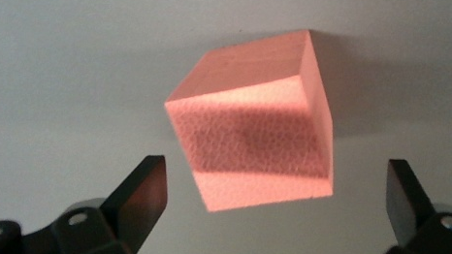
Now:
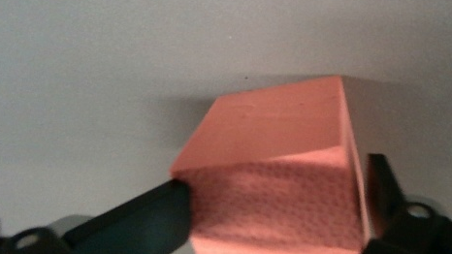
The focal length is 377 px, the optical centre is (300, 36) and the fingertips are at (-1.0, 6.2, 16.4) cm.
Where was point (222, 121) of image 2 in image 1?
[209, 67]
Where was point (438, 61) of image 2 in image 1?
[400, 19]
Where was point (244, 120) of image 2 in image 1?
[227, 65]
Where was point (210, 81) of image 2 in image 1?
[203, 40]
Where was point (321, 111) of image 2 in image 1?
[288, 55]
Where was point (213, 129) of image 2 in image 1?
[201, 73]
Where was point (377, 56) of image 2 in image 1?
[346, 15]
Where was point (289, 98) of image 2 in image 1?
[264, 48]
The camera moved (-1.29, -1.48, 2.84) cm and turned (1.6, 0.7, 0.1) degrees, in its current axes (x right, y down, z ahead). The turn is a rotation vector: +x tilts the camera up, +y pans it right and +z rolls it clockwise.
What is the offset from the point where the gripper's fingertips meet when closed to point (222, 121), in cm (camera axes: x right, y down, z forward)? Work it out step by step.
Match in image 1: (209, 67)
Lens distortion: small
Without the rotation = (209, 67) rotated by (-1.6, -0.7, -0.1) degrees = (204, 78)
Shift in y = 78 - 121 = -43 px
Pixels from centre = 78 - 36 = 42 px
Depth = (focal length * move down - pixels from centre * move ahead) / shift = (377 * (-1.48) - 42 * 2.84) / (-43) = (-557.96 - 119.28) / (-43) = -677.24 / (-43) = 15.7 cm
Right of the camera = (x - centre x) * depth / focal length = (222 - 300) * 15.7 / 377 = -3.2 cm
Down from the camera = (y - centre y) * depth / focal length = (121 - 36) * 15.7 / 377 = 3.5 cm
Offset = (right, down, depth) - fingertips = (-3.2, 3.5, 15.7) - (-1.0, 6.2, 16.4) = (-2.2, -2.7, -0.7) cm
Would the fingertips close on that exact spot? no
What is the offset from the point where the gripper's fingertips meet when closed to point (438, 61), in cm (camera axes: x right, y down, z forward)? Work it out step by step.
Match in image 1: (400, 19)
Lens distortion: small
Without the rotation = (400, 19) rotated by (-1.6, -0.7, -0.1) degrees = (395, 29)
Shift in x = 395 - 438 = -43 px
Pixels from centre = 395 - 300 = 95 px
Depth = (focal length * move right - pixels from centre * move ahead) / shift = (377 * (-1.29) - 95 * 2.84) / (-43) = (-486.33 - 269.8) / (-43) = -756.13 / (-43) = 17.6 cm
Right of the camera = (x - centre x) * depth / focal length = (438 - 300) * 17.6 / 377 = 6.4 cm
Down from the camera = (y - centre y) * depth / focal length = (61 - 36) * 17.6 / 377 = 1.2 cm
Offset = (right, down, depth) - fingertips = (6.4, 1.2, 17.6) - (-1.0, 6.2, 16.4) = (7.4, -5.0, 1.2) cm
Would the fingertips close on that exact spot? no
